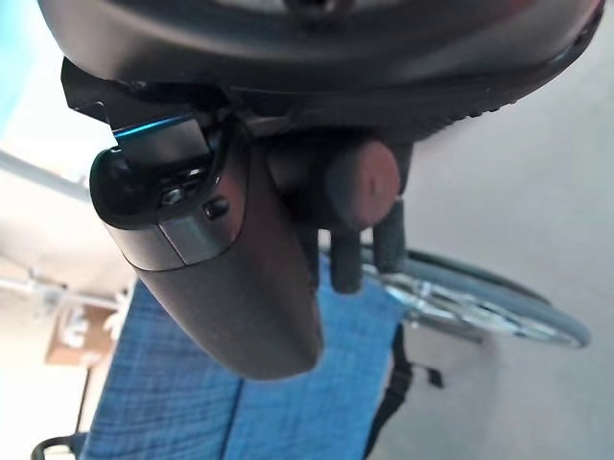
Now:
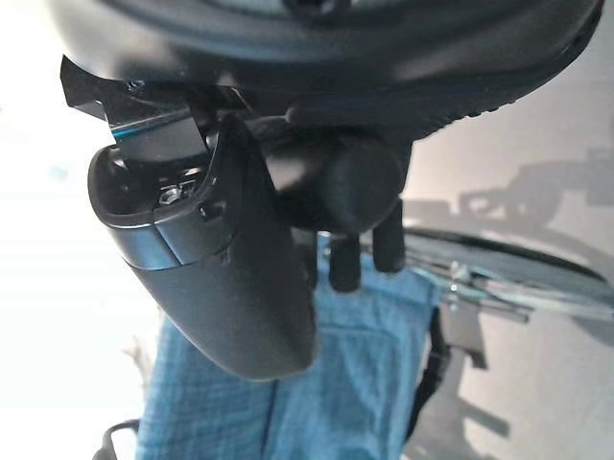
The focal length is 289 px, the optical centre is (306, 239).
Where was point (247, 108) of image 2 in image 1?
on the gripper
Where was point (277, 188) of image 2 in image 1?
moved
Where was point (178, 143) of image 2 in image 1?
on the gripper
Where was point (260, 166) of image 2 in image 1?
on the gripper
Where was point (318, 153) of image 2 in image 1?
moved
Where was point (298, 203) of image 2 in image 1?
on the gripper
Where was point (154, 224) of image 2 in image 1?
on the gripper
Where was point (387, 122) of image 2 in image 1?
on the gripper
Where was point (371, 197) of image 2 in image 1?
on the gripper
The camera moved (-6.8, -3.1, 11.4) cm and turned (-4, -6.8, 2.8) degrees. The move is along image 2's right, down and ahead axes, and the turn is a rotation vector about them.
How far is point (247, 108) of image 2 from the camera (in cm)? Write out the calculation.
In image 1: it moves with the camera, so can't triangulate
Estimated depth: about 6.6 cm
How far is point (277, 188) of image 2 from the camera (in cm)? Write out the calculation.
In image 1: it moved, so can't triangulate
Estimated depth: about 8.4 cm
